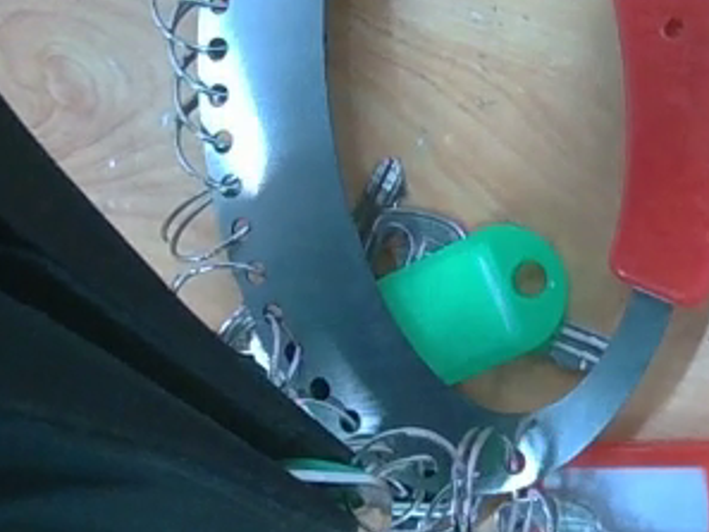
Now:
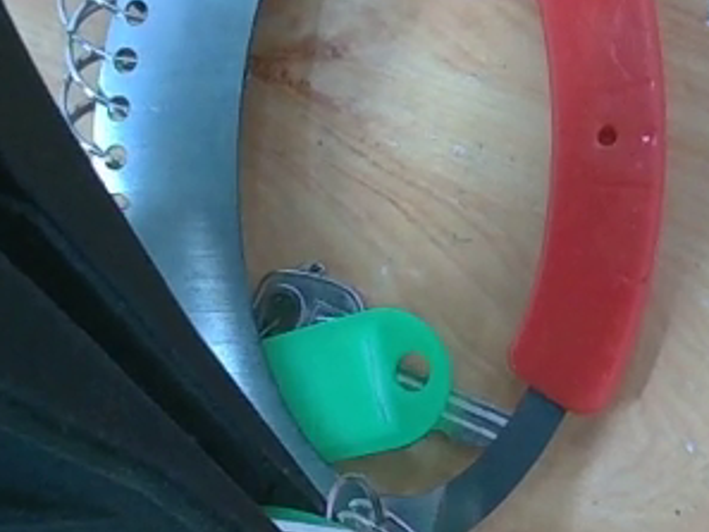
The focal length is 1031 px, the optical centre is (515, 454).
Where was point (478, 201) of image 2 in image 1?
[500, 63]
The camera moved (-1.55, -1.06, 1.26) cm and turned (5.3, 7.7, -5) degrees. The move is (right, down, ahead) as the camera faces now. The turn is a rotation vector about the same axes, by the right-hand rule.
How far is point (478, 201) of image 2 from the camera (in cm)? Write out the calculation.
Same point in image 1: (500, 63)
Lens distortion: small
Without the rotation = (500, 63) rotated by (-5.3, -7.7, 5) degrees = (392, 160)
Shift in x = 392 − 478 = -86 px
Pixels from centre = 392 − 515 = -123 px
Depth = (focal length × move right − pixels from centre × move ahead) / shift = (1031 × (-1.55) − (-123) × 1.26) / (-86) = (-1598.05 − (-154.98)) / (-86) = -1443.07 / (-86) = 16.8 cm
